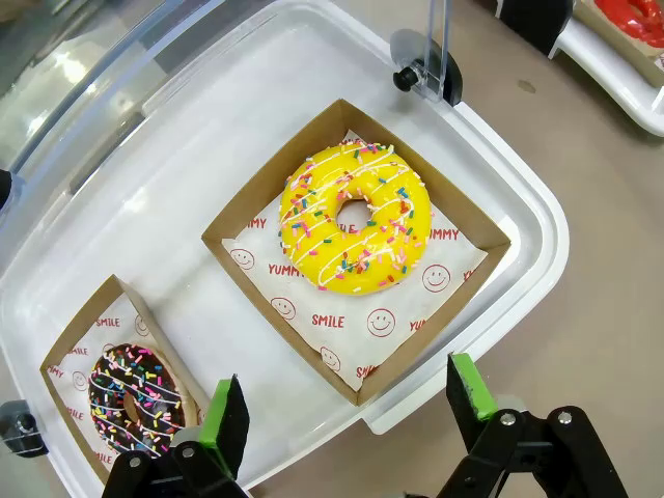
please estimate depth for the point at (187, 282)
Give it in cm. 26.0
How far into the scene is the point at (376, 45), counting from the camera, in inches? 9.6
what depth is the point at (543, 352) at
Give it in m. 0.219
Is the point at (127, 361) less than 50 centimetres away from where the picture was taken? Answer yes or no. Yes.
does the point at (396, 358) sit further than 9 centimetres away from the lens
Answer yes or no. Yes.
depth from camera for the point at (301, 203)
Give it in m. 0.218
